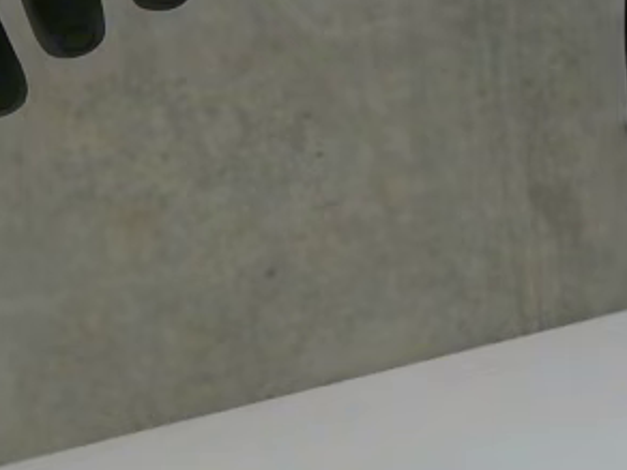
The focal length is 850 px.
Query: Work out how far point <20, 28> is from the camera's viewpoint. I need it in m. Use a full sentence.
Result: The range from the camera to point <20, 28> is 0.59m.
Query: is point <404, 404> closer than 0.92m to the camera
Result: yes
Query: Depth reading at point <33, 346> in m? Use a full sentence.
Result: Point <33, 346> is at a depth of 0.63m.
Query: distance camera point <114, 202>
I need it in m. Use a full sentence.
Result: Point <114, 202> lies at roughly 0.63m from the camera.
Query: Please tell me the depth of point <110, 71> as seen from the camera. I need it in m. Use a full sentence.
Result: The range from the camera to point <110, 71> is 0.61m.
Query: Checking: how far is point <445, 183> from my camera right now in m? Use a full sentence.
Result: Relative to the camera, point <445, 183> sits at a depth of 0.67m.
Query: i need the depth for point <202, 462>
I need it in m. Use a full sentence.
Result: Point <202, 462> is at a depth of 0.59m.
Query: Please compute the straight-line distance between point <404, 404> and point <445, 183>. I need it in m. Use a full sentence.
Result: The actual distance between point <404, 404> and point <445, 183> is close to 0.18m.
